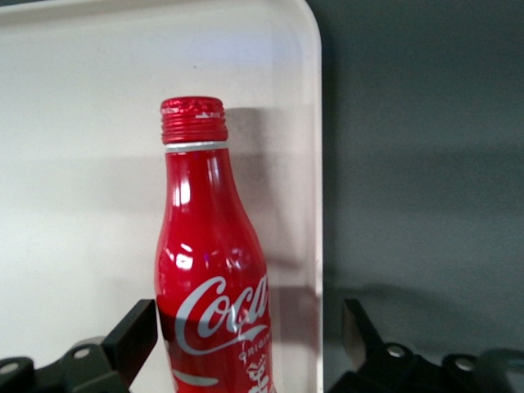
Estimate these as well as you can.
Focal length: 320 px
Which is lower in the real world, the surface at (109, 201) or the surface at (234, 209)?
surface at (109, 201)
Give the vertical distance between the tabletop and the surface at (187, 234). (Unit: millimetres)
52
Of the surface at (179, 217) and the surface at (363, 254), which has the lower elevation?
surface at (363, 254)
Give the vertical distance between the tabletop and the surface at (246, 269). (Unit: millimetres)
46
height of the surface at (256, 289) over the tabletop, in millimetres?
43
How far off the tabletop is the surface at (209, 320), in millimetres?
56
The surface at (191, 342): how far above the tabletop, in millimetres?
58
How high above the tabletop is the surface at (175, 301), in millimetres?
58
